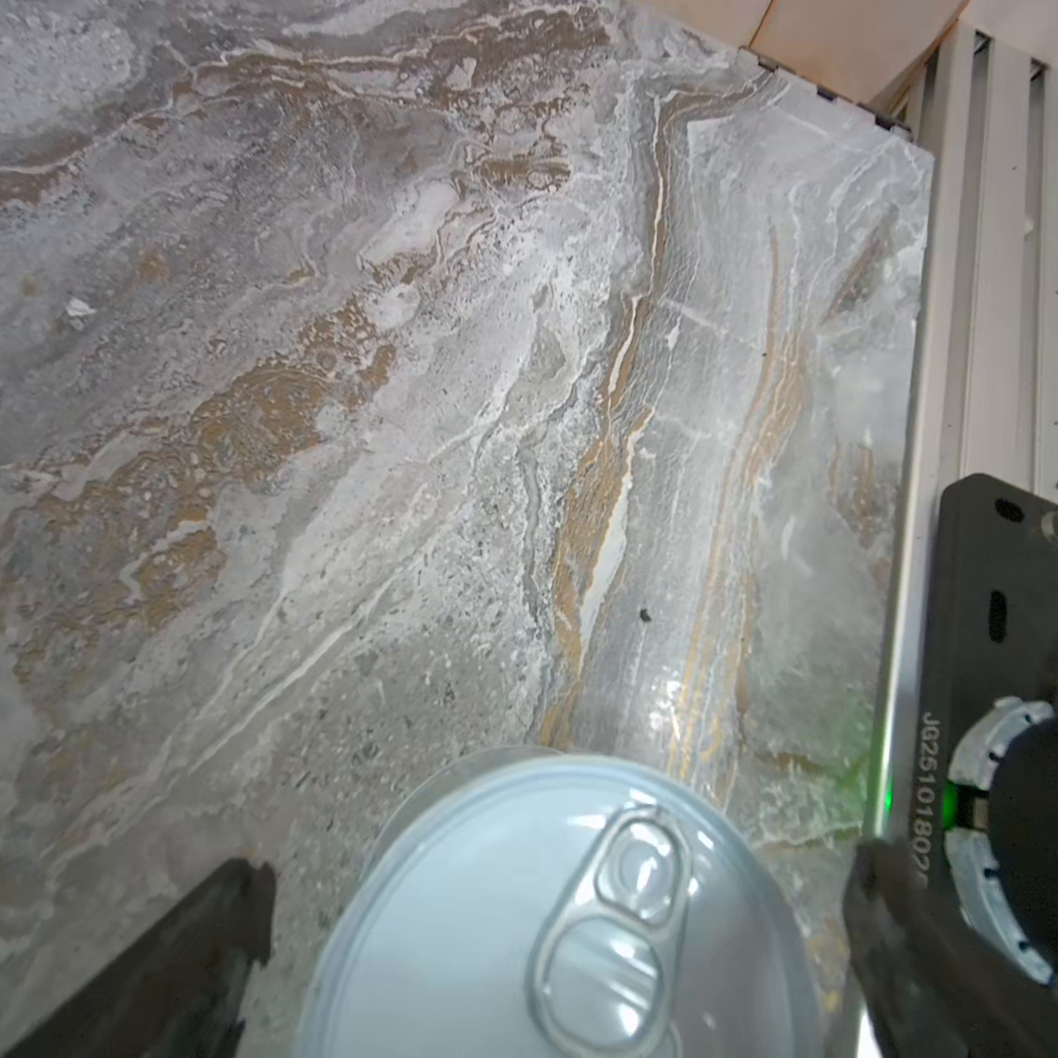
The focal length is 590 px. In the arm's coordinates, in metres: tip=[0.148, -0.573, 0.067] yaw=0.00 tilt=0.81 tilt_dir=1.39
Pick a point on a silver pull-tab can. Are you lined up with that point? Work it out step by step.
Silver pull-tab can: at (571, 924)
Going straight down, the gripper lands at: (545, 889)
Offset right in the image ≈ 0.003 m
Offset up in the image ≈ -0.003 m
Image right, in the arm's axes = (cos(yaw), sin(yaw)) = (cos(0.00), sin(0.00)) = (1.000, 0.000)
Image up, in the arm's axes = (-sin(yaw), cos(yaw)) = (0.000, 1.000)
Move = offset right * image right + offset up * image up = 0.003 * (1.000, 0.000) + (-0.003) * (0.000, 1.000) = (0.003, -0.003) m
Goal = tip + move = (0.148, -0.573) + (0.003, -0.003) = (0.151, -0.576) m
Distance to move = sqrt(0.003^2 + (-0.003)^2) = 0.004 m
Lined up (within 0.02 m)? 0.004 < 0.02, so yes
